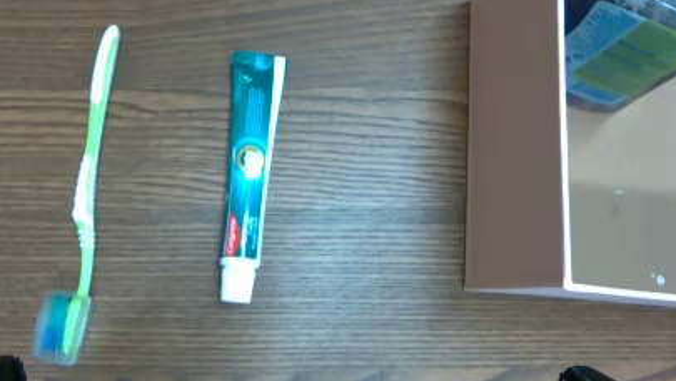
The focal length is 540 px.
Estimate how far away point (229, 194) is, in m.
0.295
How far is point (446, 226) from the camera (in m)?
0.316
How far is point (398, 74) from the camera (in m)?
0.332
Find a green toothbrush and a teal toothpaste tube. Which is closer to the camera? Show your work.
Green toothbrush: pixel (67, 306), depth ≈ 27.9 cm
Teal toothpaste tube: pixel (256, 67), depth ≈ 31.7 cm
Depths: 27.9 < 31.7
Answer: green toothbrush
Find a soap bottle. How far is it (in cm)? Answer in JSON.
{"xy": [668, 5], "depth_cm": 23.4}
